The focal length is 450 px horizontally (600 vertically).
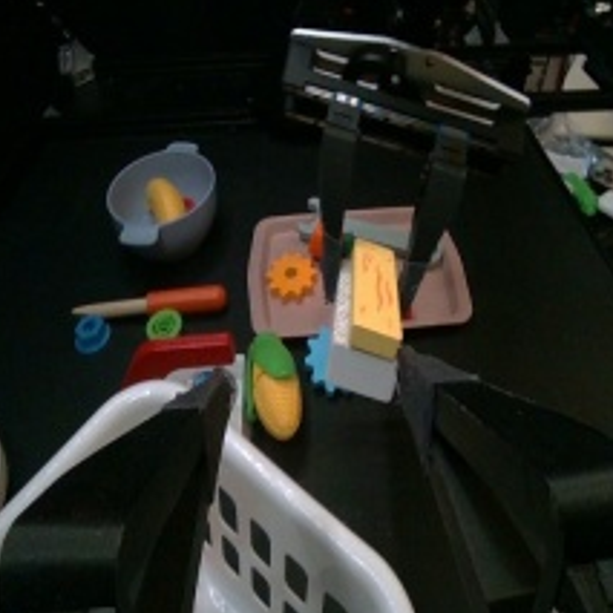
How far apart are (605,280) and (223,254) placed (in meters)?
0.433

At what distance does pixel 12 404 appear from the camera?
41.6 cm

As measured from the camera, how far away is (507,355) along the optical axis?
43.9 centimetres

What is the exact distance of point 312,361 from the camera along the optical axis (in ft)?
1.401

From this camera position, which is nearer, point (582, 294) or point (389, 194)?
point (582, 294)

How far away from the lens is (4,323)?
1.561 feet

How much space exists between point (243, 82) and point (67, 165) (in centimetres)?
31.3

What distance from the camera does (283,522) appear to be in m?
0.228

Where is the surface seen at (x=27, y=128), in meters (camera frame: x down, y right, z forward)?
(-0.212, -0.442, 0.708)

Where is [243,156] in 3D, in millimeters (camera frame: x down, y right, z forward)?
(-164, -93, 661)

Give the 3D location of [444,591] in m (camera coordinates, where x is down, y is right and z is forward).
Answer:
(0.151, 0.097, 0.315)

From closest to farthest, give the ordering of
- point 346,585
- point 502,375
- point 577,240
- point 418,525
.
point 346,585
point 418,525
point 502,375
point 577,240

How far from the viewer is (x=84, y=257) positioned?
0.536 metres

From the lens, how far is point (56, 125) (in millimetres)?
715

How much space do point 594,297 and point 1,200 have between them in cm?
73.9

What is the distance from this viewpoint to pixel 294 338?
1.497ft

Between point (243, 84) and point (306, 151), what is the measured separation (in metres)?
0.212

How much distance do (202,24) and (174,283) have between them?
20.34 inches

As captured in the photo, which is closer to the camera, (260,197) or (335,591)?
(335,591)

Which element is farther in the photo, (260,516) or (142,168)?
(142,168)

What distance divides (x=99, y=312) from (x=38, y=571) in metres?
0.440

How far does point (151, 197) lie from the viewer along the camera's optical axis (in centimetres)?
54.3

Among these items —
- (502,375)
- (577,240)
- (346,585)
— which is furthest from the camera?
(577,240)
